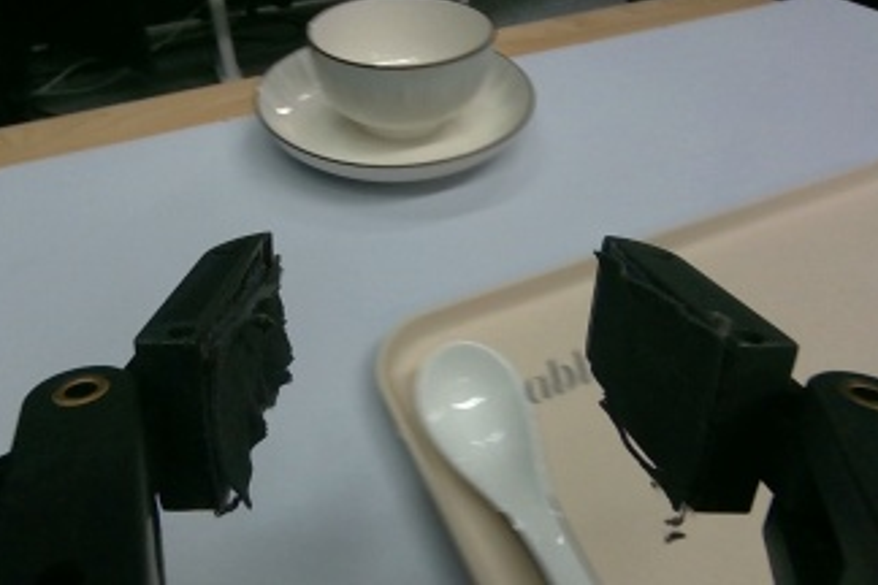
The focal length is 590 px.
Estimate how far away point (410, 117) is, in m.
0.346
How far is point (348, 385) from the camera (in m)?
0.259
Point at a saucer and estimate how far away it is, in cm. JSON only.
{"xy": [315, 134], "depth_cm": 38.6}
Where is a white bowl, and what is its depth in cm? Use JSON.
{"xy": [405, 47], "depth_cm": 40.3}
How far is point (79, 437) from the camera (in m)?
0.061
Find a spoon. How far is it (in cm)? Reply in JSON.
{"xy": [467, 388], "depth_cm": 25.2}
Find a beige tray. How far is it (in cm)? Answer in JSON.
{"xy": [835, 255], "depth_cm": 31.0}
